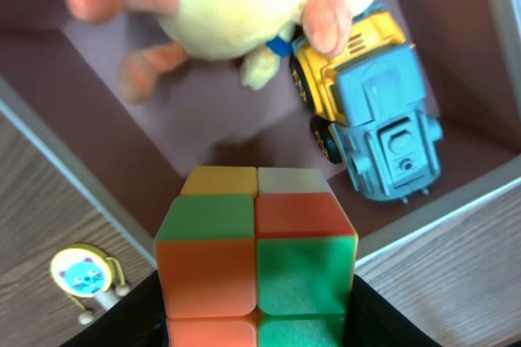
<question>Applying a synthetic depth-of-field filter focused right near the lens, which would lose more detail, the toy truck at (x=377, y=133) or the cube at (x=205, y=254)?</question>
<answer>The toy truck</answer>
<question>A point further along the ray from the cube at (x=205, y=254) past the toy truck at (x=377, y=133) lies on which side of the toy truck at (x=377, y=133), right or left?</question>
<answer>Right</answer>
<question>Applying a synthetic depth-of-field filter focused right near the lens, which would lose less detail, the cube at (x=205, y=254) or the toy truck at (x=377, y=133)?</question>
<answer>The cube</answer>
<question>If you trim the photo inward from its right edge, which gets cut off first, the cube at (x=205, y=254) or the toy truck at (x=377, y=133)?</question>
<answer>The toy truck</answer>
<question>Which of the cube at (x=205, y=254) or the toy truck at (x=377, y=133) leaves more empty space between itself and the top of the image?</question>
<answer>The cube</answer>
